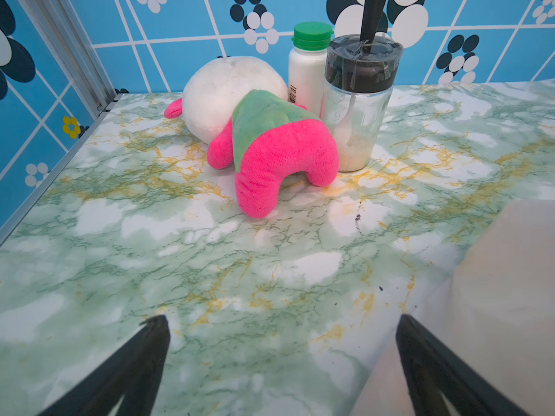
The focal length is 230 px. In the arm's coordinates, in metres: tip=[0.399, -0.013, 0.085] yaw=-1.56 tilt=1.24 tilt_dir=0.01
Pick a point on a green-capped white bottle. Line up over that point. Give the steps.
Green-capped white bottle: at (307, 65)
Spot straight below the gripper: (280, 367)
Gap right in the picture ≈ 0.032 m
Gap up in the picture ≈ 0.235 m
Picture right, in the arm's axes = (cos(yaw), sin(yaw)) = (cos(-1.56), sin(-1.56)) = (0.011, -1.000)
Picture up, in the arm's axes = (-sin(yaw), cos(yaw)) = (1.000, 0.011)
Move = gap right × picture right + gap up × picture up = 0.032 × (0.011, -1.000) + 0.235 × (1.000, 0.011) = (0.235, -0.029) m
Target = tip + move = (0.399, -0.013) + (0.235, -0.029) = (0.634, -0.042) m
Distance to move = √(0.235² + (-0.029)²) = 0.237 m
Lined up already (within 0.02 m)? 0.237 ≥ 0.02, so no
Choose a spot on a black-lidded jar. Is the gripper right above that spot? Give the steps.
Black-lidded jar: at (355, 101)
Spot straight below the gripper: (280, 367)
Gap right in the picture ≈ 0.068 m
Gap up in the picture ≈ 0.164 m
Picture right, in the arm's axes = (cos(yaw), sin(yaw)) = (cos(-1.56), sin(-1.56)) = (0.011, -1.000)
Picture up, in the arm's axes = (-sin(yaw), cos(yaw)) = (1.000, 0.011)
Move = gap right × picture right + gap up × picture up = 0.068 × (0.011, -1.000) + 0.164 × (1.000, 0.011) = (0.165, -0.066) m
Target = tip + move = (0.399, -0.013) + (0.165, -0.066) = (0.564, -0.079) m
Distance to move = √(0.165² + (-0.066)²) = 0.178 m
Lined up (within 0.02 m)? 0.178 ≥ 0.02, so no
